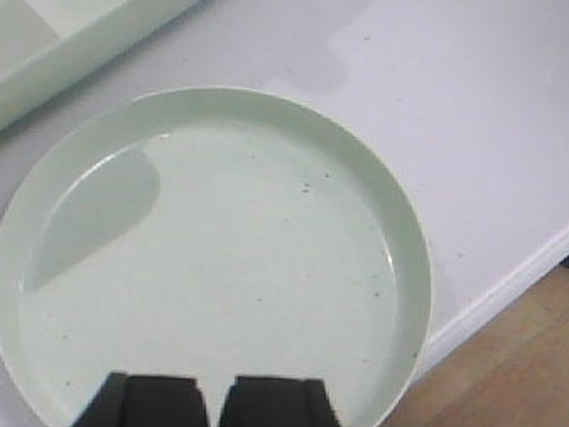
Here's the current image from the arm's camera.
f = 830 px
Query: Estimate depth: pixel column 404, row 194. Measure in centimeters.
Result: 36.7 centimeters from the camera.
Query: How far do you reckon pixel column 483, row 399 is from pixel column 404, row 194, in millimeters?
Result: Estimated: 869 millimeters.
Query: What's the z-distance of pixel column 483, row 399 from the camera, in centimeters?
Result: Somewhere near 116.4 centimeters.
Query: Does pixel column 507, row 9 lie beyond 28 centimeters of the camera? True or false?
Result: True
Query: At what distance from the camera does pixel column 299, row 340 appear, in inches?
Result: Around 13.8 inches.
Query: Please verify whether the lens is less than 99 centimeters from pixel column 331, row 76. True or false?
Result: True
